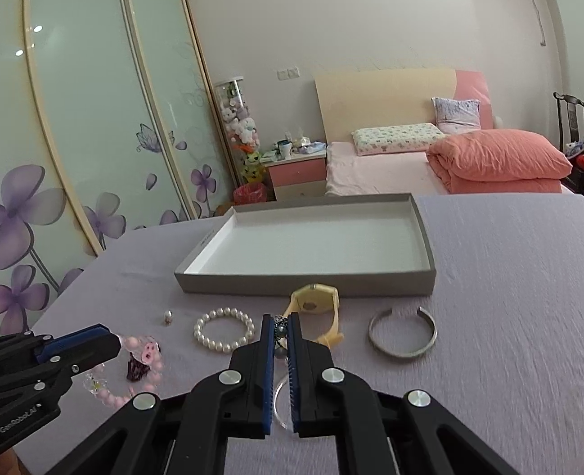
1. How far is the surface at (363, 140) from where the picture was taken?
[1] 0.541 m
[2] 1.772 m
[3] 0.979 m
[2]
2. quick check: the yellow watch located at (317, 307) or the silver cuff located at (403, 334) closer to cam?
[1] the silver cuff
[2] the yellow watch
[1]
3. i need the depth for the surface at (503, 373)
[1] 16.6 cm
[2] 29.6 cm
[1]
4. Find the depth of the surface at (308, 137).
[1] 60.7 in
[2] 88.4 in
[2]
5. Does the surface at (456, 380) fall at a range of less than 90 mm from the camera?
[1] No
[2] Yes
[1]
